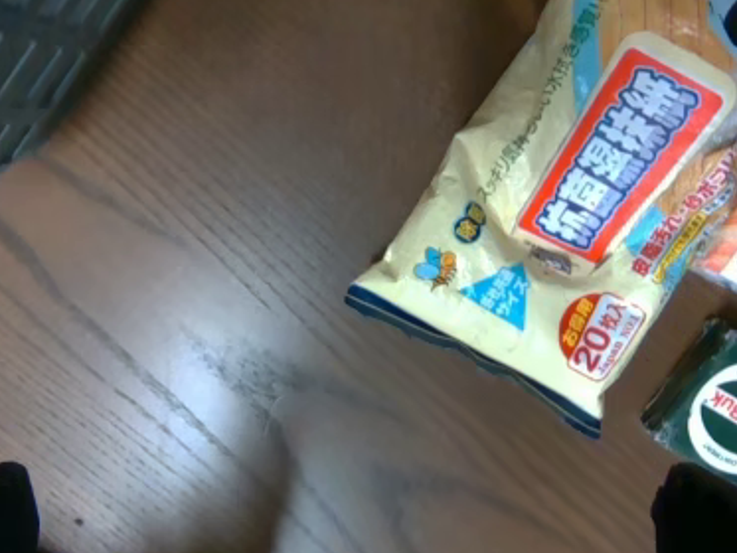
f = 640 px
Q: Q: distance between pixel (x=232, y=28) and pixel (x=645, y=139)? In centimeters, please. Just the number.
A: 19.0
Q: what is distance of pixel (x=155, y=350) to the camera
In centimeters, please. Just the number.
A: 33.1
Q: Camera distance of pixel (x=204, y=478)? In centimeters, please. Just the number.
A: 34.2
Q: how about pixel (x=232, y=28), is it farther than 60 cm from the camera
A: No.
